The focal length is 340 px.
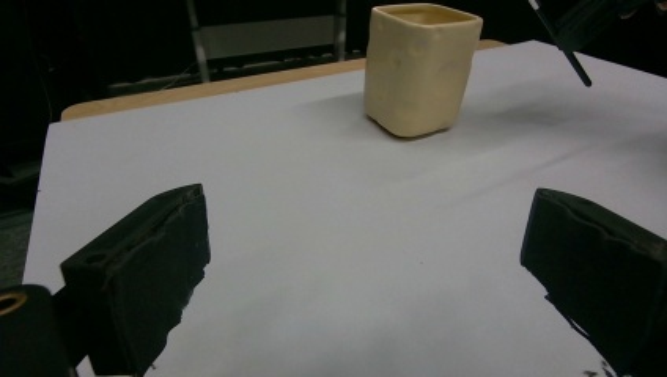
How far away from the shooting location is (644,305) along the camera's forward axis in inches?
2.40

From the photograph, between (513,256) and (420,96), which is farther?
(420,96)

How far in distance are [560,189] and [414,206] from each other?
0.445 feet

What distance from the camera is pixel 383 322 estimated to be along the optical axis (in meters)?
0.19

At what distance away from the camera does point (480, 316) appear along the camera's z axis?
0.20 m

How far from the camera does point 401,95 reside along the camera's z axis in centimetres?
32.0

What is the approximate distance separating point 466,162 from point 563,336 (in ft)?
0.57

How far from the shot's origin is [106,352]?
0.195 ft

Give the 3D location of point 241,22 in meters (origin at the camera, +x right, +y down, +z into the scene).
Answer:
(-0.449, -0.810, 1.656)

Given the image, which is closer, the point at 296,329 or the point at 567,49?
the point at 296,329

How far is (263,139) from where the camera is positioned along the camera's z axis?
0.34 m

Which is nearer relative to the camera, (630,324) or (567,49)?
(630,324)

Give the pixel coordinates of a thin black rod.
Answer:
(570, 54)

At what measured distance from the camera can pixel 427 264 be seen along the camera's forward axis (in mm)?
225

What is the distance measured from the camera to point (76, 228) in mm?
241

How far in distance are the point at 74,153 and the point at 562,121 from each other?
1.695 feet

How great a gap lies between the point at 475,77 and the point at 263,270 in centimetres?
43.5

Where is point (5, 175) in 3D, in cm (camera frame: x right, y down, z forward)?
(-120.0, -5.0, 124.1)
